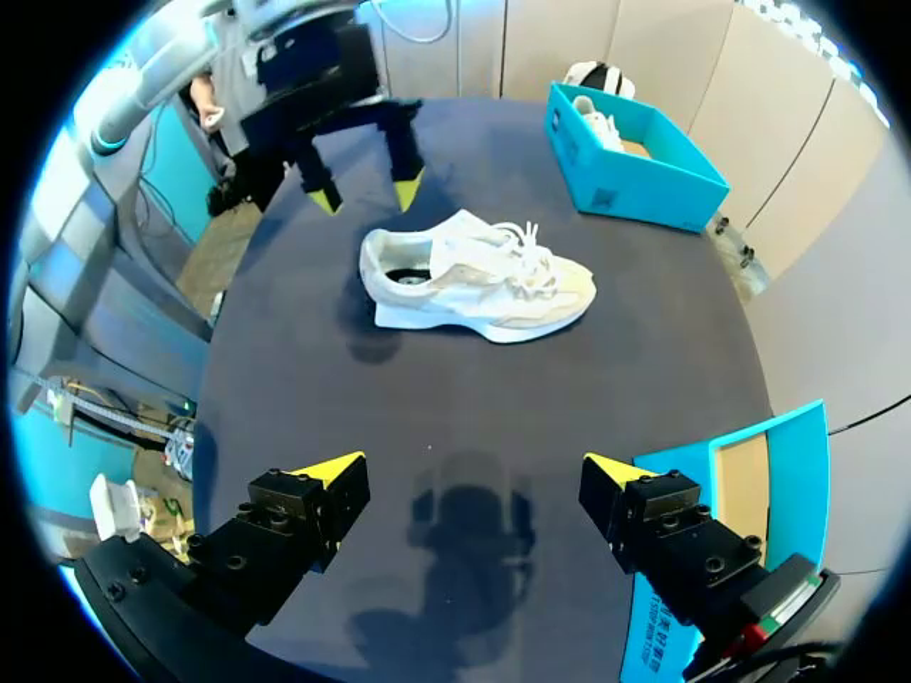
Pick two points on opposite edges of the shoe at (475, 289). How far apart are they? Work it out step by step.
Physical size ≈ 12.3 cm
Edge pixels: (470, 327), (484, 223)
Apparent size = √((484 − 470)² + (327 − 223)²) = 105 px
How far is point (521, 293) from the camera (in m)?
0.322
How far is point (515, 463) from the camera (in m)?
0.317
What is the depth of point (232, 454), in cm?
30.2
